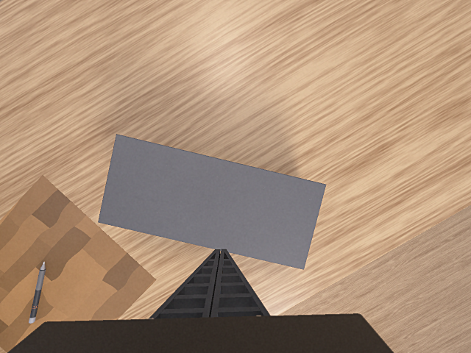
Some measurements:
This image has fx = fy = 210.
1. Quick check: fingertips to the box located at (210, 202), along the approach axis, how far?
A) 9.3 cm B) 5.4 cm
A
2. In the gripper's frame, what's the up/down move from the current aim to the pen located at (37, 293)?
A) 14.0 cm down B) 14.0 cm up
A
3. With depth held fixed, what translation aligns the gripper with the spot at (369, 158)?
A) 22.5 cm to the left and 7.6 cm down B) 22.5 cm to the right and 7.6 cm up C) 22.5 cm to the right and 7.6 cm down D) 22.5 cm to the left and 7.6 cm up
B
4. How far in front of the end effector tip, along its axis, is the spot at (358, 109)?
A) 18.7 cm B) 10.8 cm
A
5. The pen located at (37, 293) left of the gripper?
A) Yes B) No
A
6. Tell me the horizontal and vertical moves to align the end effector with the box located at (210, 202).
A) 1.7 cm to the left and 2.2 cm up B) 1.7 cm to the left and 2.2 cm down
A
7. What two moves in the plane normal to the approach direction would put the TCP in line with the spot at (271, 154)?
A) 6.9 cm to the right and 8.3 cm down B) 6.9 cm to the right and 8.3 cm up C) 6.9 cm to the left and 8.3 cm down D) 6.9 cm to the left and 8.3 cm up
B
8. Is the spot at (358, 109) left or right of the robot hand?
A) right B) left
A
